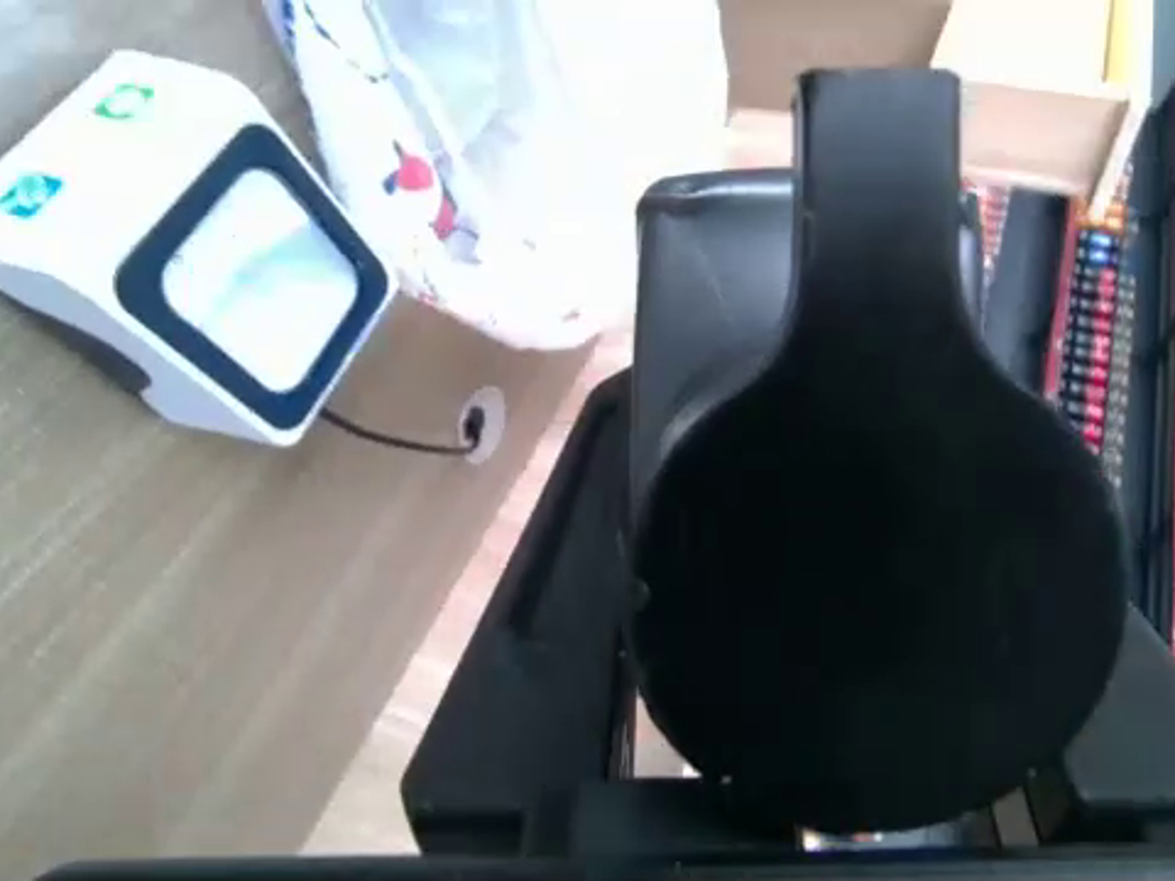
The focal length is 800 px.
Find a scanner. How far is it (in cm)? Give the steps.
Location: (189, 270)
Edge pixels: (106, 345), (273, 121)
Span in pixels = sqrt((273 - 106)^2 + (345 - 121)^2) = 279 px
Real span: about 9.3 cm
Distance = focal length * real span / span in pixels = 800 * 9.3 / 279 = 26.7 cm
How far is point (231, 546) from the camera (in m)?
0.38
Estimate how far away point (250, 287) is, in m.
0.28
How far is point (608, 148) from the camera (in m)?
0.49
